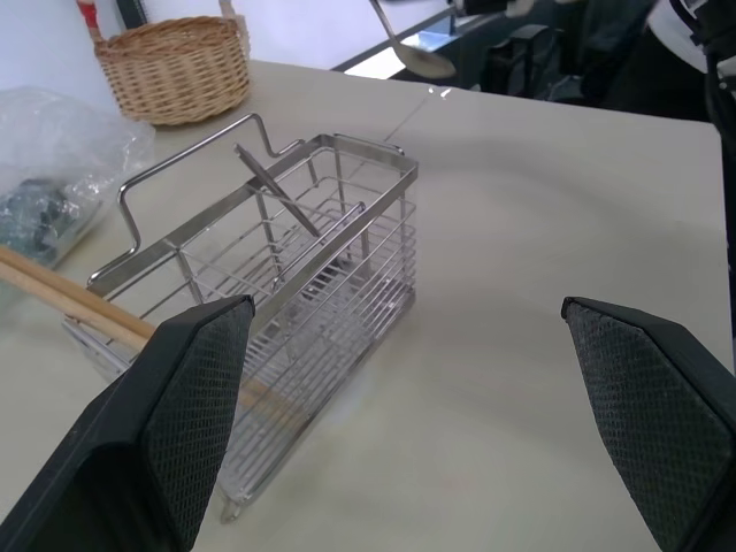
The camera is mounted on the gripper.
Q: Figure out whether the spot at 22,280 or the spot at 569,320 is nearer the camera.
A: The spot at 569,320.
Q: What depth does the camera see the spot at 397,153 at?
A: 28.2 centimetres.
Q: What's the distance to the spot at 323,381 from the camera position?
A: 31.6 centimetres.
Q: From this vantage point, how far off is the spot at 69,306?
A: 21.0 centimetres.
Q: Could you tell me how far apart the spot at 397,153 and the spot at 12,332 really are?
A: 37.7 centimetres.
